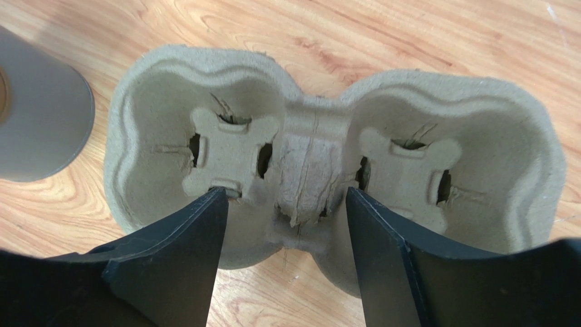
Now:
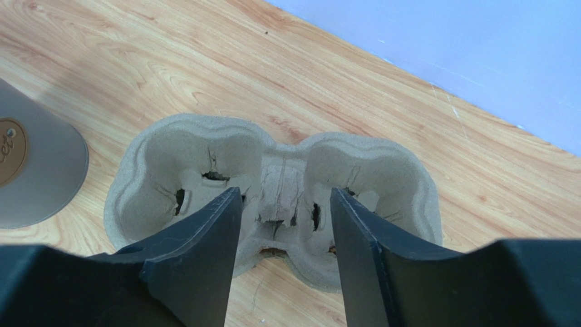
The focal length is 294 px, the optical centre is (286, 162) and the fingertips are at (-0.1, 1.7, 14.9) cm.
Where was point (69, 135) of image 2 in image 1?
[68, 79]
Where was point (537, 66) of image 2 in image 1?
out of view
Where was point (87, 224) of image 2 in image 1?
[100, 175]
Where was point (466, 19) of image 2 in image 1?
out of view
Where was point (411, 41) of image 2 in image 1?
out of view
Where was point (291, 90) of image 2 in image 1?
[321, 2]
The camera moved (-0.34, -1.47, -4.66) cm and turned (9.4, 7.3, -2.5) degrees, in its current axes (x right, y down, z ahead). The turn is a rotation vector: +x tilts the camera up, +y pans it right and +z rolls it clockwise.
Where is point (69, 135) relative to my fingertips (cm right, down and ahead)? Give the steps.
Match in image 1: (68, 79)
Lens distortion: small
With the camera's turn undone = (68, 79) rotated by (-9.4, -7.3, 2.5) degrees = (17, 112)
Shift in x = 17 - 69 = -52 px
Pixels from centre = 17 - 286 = -269 px
Depth = (focal length · move right - pixels from centre · move ahead) / shift = (294 · (-0.34) - (-269) · (-4.66)) / (-52) = (-99.96 - 1253.54) / (-52) = -1353.5 / (-52) = 26.0 cm
Right of the camera ≈ -19.5 cm
Down from the camera ≈ -2.4 cm
Offset = (right, down, depth) - fingertips = (-19.5, -2.4, 26.0) - (-0.1, 1.7, 14.9) = (-19.4, -4.1, 11.1) cm
Between the fingers? no
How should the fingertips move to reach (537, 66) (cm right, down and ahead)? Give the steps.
Match in image 1: out of view, so can't triangulate
Depth by eye ≈ 24.9 cm
Right of the camera ≈ 21.6 cm
Down from the camera ≈ -8.3 cm
Offset = (right, down, depth) - fingertips = (21.6, -8.3, 24.9) - (-0.1, 1.7, 14.9) = (21.7, -10.0, 10.0) cm
Between the fingers? no
